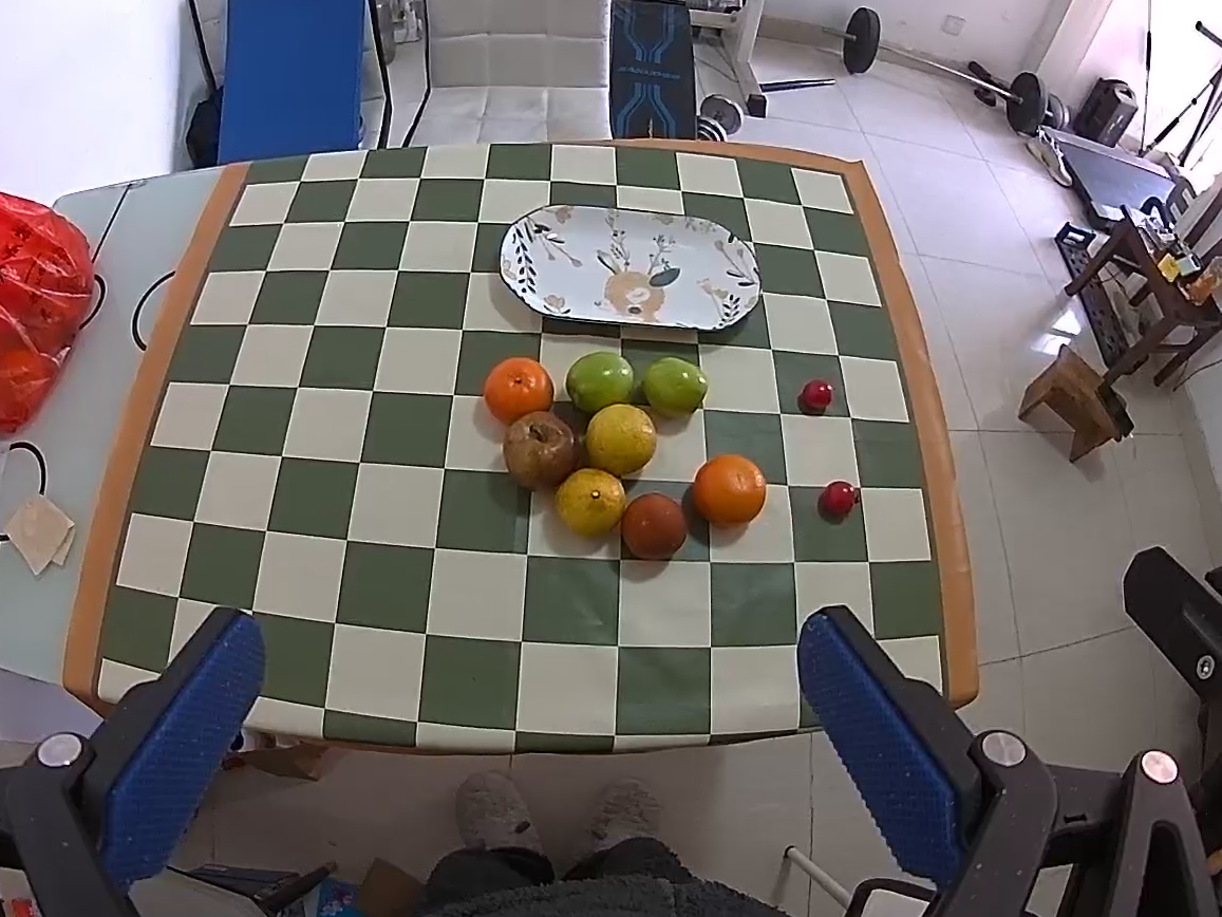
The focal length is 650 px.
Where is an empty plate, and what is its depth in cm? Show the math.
Pixel: (632, 275)
Edge pixels: (498, 258), (761, 279)
Apparent size = sqrt((761 - 498)**2 + (279 - 258)**2) = 264 px
Physical size ~ 28.3 cm
Depth = focal length * physical size / apparent size = 650 * 28.3 / 264 = 69.7 cm
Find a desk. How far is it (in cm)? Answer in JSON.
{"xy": [896, 296], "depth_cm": 67.8}
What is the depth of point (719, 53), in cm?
214.7
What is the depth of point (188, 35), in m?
1.078
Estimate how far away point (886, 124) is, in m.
1.985
